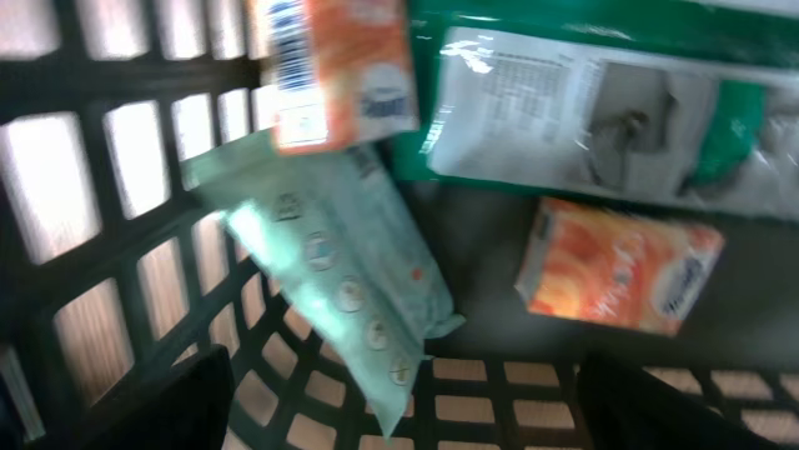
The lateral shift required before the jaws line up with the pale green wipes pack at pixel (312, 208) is 3.0 cm to the left.
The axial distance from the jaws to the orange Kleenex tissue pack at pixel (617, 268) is 7.9 cm.
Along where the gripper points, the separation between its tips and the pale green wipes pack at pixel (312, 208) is 5.7 cm.
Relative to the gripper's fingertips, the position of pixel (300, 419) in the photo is lower.
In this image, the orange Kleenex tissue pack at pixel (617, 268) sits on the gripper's right.
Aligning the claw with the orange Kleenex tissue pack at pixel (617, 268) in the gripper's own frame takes 9.4 cm to the right and 2.1 cm down.
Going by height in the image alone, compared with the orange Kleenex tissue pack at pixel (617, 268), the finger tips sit lower.
